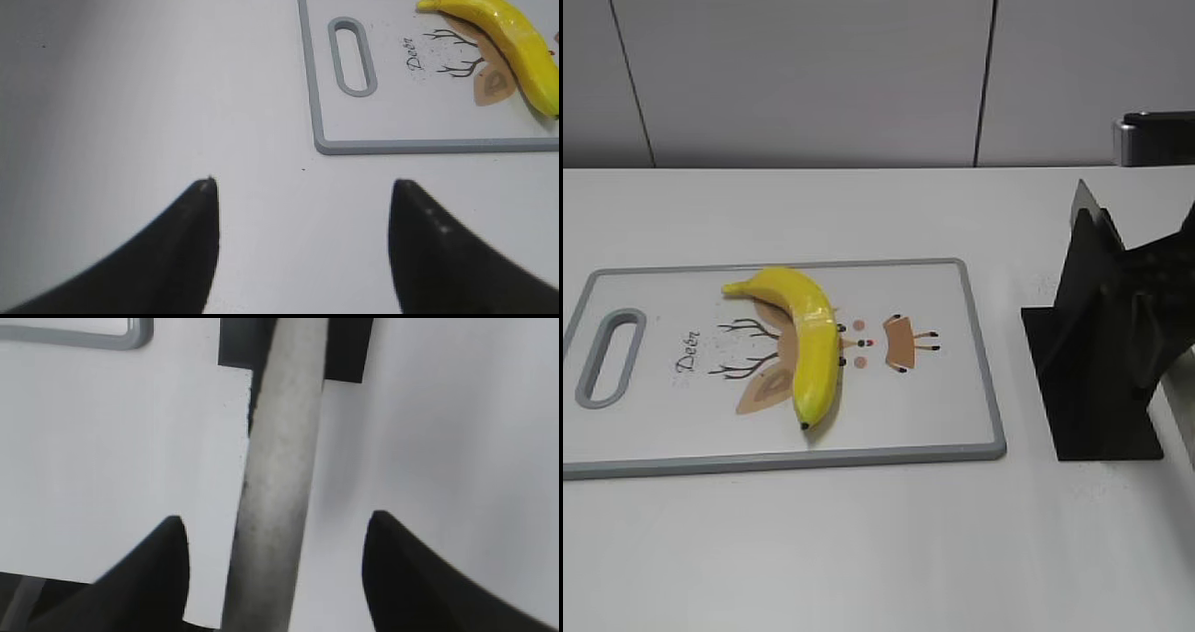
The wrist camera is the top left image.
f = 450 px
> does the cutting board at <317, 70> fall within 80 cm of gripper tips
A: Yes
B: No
A: Yes
